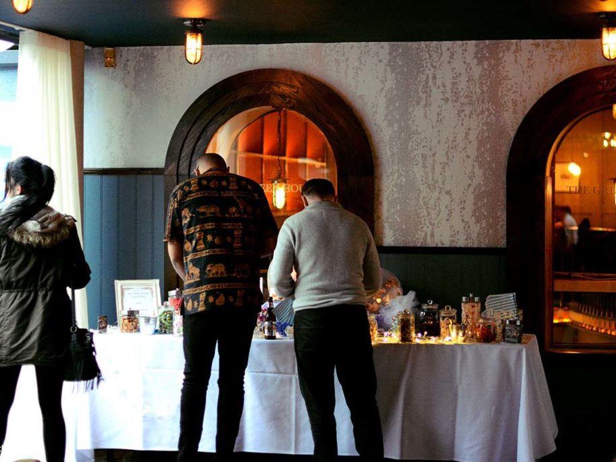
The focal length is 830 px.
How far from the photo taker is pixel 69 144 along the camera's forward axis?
5857 millimetres

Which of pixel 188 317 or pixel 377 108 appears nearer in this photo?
pixel 188 317

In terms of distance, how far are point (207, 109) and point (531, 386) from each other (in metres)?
3.18

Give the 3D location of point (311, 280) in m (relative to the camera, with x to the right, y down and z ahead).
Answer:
(0.02, 0.25, 4.12)

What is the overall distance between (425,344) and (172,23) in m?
2.75

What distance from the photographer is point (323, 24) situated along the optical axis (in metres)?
5.57

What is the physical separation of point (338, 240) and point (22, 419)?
2436 millimetres

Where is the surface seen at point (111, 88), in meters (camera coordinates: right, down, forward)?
(-1.52, -1.10, 6.38)

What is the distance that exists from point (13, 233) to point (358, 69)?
3.12 m

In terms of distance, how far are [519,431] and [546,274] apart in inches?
71.1

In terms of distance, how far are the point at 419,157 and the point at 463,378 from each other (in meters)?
2.02

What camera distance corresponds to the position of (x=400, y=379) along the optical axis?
459cm

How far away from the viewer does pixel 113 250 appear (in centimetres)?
636

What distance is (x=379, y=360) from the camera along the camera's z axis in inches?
181

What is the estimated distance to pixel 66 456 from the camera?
4.80 meters

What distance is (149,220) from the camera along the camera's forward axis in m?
6.33

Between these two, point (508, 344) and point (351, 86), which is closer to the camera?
point (508, 344)

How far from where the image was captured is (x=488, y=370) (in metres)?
4.52

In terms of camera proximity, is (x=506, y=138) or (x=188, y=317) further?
(x=506, y=138)

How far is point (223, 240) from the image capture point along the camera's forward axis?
4.16 metres

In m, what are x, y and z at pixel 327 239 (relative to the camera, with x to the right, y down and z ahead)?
(0.10, 0.04, 4.14)
